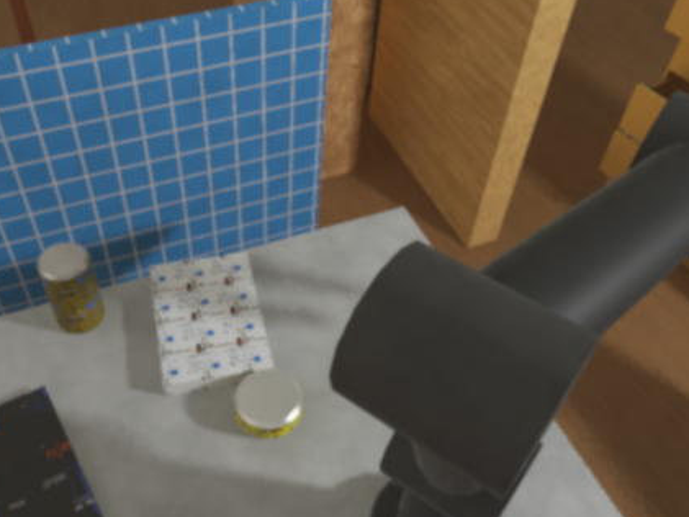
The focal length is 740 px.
line length the book at (208, 323) to the spot at pixel (53, 427) ... 241 mm.
line length the can at (267, 404) to the spot at pixel (38, 467) ... 283 mm.
line length the spot at pixel (401, 262) to the spot at pixel (10, 169) ... 1049 mm.
